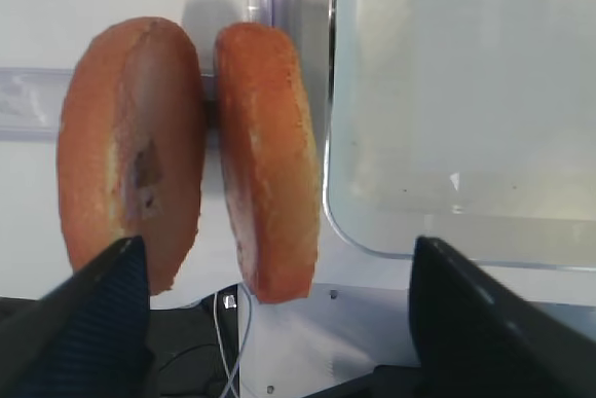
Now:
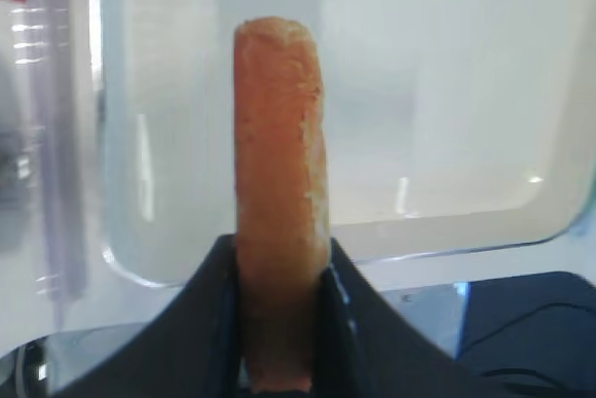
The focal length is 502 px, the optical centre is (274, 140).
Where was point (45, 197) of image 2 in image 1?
hidden
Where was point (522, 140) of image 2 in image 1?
out of view
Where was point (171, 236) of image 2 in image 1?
[386, 202]
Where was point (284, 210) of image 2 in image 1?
moved
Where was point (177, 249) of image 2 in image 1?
[391, 217]
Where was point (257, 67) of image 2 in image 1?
moved
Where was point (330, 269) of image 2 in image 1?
on the gripper
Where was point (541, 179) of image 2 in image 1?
out of view
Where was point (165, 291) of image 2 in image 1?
[373, 259]
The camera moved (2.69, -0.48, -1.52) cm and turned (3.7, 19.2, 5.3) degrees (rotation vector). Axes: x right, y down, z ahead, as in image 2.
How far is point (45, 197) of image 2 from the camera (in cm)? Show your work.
Same point in image 1: hidden, so can't triangulate
Depth ≈ 23.1 cm
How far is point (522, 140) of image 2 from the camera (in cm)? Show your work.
Same point in image 1: out of view, so can't triangulate
Depth ≈ 28.0 cm
